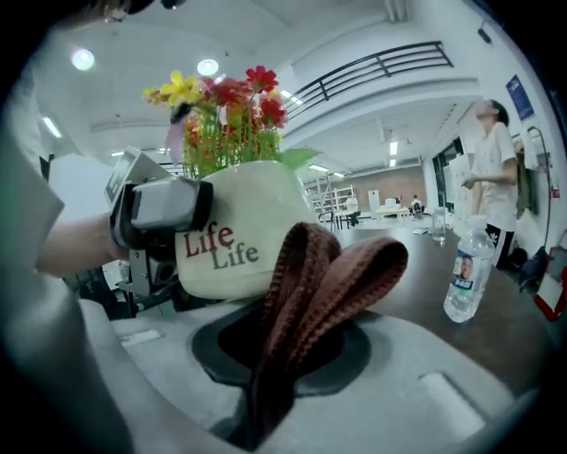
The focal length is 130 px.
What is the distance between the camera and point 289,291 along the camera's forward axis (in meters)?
0.074

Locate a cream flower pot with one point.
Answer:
(238, 238)

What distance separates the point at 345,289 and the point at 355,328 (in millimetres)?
24

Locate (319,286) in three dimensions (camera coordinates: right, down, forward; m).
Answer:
(0.018, 0.031, 0.067)

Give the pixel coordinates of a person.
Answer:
(492,168)

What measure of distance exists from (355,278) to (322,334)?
0.034 metres

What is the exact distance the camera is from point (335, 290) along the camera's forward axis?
2.39 inches

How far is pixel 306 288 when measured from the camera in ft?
0.216

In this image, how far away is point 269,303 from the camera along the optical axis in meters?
0.074

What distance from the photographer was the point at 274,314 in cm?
7.2

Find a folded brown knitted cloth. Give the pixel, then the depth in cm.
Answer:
(318, 285), 6.7 cm

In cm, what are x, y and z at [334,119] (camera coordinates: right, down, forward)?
(85.8, -190.1, 187.0)

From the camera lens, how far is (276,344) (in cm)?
6.2

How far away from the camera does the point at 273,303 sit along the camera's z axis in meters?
0.074

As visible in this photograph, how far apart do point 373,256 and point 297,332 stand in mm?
57

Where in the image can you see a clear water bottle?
(465, 271)

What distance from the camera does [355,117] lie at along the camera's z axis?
1676 millimetres
